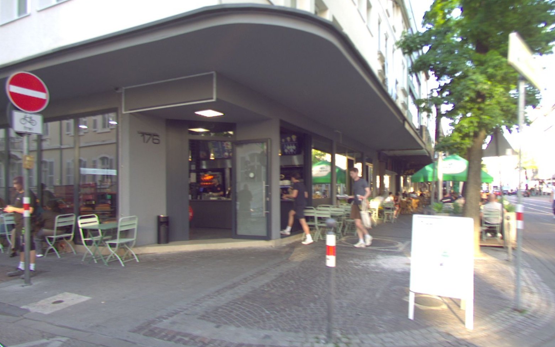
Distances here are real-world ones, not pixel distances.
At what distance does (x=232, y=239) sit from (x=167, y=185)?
77.0 inches

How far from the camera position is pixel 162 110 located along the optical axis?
7729 mm

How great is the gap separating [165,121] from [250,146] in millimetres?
2038

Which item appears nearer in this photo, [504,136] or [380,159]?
[504,136]

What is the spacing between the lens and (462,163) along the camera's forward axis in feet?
59.8

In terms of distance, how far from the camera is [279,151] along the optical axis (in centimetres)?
860

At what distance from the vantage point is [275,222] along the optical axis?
329 inches

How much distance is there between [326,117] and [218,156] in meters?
4.67

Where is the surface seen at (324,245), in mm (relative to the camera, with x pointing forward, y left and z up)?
(8886, -1185, -1757)

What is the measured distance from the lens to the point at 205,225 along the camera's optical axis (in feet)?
38.0

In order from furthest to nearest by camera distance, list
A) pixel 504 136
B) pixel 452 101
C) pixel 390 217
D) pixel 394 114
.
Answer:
1. pixel 390 217
2. pixel 394 114
3. pixel 504 136
4. pixel 452 101

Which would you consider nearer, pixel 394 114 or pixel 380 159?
pixel 394 114

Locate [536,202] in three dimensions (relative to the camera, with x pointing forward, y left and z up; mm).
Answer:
(4216, -3189, -353)

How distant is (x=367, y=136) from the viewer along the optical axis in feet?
45.8

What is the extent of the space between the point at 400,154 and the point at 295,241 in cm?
1326

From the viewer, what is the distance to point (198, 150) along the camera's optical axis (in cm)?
1213

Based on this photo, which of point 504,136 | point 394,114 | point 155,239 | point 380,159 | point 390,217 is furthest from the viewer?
point 380,159

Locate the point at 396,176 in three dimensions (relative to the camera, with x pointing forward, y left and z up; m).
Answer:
(24.94, -8.49, -0.21)

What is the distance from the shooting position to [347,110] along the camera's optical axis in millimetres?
9521

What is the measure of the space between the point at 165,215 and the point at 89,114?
268 cm

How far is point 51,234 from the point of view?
771cm

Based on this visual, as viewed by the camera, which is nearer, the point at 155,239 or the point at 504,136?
the point at 155,239

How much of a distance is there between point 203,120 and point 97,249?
3607mm
